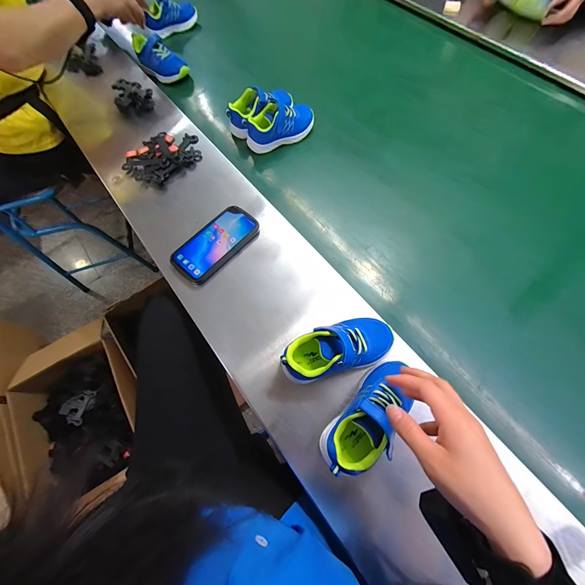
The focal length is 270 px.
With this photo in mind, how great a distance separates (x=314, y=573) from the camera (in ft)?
0.766

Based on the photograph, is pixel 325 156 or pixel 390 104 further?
pixel 390 104

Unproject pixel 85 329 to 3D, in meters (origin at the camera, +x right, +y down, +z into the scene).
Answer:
(-0.767, 0.136, 1.000)

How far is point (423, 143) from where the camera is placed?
615 mm

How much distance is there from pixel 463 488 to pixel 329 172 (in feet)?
1.903

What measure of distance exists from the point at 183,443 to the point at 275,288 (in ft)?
0.991

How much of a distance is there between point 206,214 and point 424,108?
600mm

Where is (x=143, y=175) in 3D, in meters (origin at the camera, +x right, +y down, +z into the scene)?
(-0.308, -0.242, 0.557)

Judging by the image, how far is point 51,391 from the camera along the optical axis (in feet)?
3.013

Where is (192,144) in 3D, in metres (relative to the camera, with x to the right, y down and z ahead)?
(-0.224, -0.331, 0.605)

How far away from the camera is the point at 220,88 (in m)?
0.930

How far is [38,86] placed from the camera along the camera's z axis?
66.7cm

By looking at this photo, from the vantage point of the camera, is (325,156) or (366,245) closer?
(366,245)

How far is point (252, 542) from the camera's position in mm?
240

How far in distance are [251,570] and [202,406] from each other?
0.296 metres

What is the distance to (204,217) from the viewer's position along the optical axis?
519mm

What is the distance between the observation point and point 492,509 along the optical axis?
0.196 m

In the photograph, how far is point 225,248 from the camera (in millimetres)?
477

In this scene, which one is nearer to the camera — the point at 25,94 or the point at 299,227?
the point at 299,227

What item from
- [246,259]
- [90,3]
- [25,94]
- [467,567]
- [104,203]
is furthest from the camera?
[104,203]

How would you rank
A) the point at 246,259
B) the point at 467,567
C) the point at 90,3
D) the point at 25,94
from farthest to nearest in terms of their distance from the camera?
the point at 25,94 > the point at 90,3 > the point at 246,259 > the point at 467,567

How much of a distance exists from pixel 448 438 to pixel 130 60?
3.725 feet

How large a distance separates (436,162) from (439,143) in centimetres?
5.5
